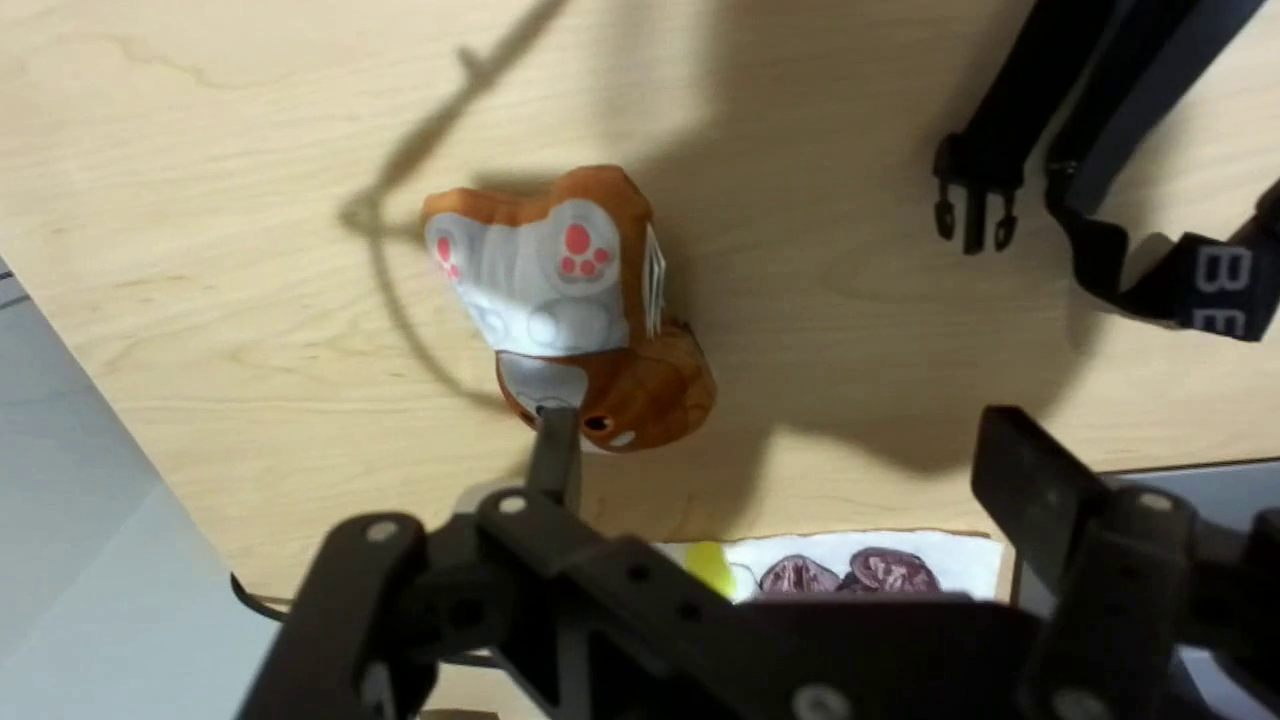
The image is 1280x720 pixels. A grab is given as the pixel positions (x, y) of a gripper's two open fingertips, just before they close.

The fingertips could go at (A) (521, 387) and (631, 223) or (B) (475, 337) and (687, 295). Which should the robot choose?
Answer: B

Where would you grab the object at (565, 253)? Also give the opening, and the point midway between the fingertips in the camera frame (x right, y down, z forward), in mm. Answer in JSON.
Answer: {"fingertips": [[478, 340], [687, 283]], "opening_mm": 90, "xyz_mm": [-26, -20, 291]}

